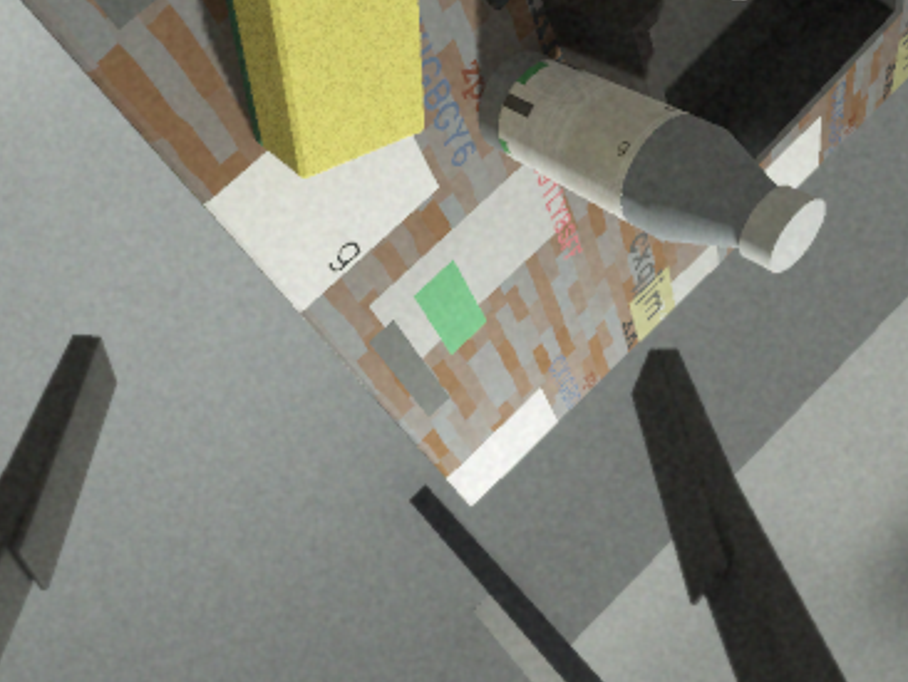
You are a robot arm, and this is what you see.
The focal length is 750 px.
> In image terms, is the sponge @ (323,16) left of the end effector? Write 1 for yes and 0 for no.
1
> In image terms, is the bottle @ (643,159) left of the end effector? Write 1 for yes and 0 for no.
0
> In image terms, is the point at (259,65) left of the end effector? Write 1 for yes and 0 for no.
1
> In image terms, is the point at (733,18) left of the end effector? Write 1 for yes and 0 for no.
0
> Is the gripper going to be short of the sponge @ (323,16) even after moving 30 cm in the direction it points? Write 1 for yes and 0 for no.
0
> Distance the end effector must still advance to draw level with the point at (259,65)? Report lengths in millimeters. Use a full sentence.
Looking down the gripper's axis, the fingertips are behind the point at (259,65) by 154 mm.
